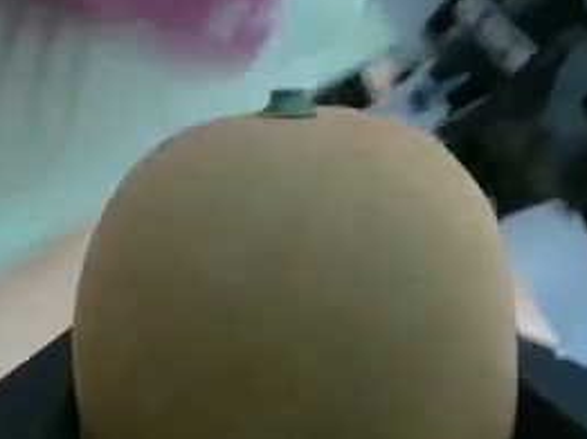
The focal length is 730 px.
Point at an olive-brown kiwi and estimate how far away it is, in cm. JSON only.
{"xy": [295, 363], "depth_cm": 6.8}
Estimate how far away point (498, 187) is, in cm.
55.6
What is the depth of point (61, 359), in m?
0.088
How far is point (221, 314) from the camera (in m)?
0.069
